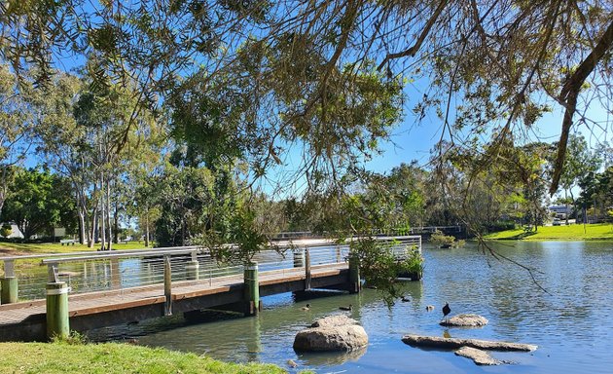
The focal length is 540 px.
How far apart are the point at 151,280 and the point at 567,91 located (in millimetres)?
12583

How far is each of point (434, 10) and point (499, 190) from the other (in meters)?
1.92

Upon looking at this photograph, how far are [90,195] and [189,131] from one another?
45120 millimetres

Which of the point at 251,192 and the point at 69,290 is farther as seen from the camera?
the point at 69,290

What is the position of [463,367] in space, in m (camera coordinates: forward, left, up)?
(10.74, -3.13, -3.59)

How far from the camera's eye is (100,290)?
12867 millimetres

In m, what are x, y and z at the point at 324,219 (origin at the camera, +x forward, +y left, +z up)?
(4.53, -0.15, -0.27)

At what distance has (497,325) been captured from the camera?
14.6 m

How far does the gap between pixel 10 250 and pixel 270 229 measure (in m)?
39.4

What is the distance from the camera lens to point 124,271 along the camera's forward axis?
1301 cm

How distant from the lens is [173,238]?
33.9m

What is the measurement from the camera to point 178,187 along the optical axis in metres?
32.9

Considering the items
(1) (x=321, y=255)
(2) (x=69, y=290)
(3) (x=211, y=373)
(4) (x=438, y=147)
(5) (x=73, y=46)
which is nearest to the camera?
(5) (x=73, y=46)

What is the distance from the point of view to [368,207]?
4.46 metres

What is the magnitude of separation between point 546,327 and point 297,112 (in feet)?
39.1

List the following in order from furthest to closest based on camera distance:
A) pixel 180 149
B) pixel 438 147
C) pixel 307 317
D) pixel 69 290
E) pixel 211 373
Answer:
pixel 180 149
pixel 307 317
pixel 69 290
pixel 211 373
pixel 438 147

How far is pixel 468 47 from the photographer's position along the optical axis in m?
5.70

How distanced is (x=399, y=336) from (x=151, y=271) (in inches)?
258

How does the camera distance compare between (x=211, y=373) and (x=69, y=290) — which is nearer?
(x=211, y=373)

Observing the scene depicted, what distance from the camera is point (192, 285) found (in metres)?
15.1

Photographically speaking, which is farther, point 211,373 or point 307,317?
point 307,317

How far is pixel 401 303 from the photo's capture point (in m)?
18.2

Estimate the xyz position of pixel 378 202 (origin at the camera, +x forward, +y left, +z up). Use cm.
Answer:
(445, -60, -12)
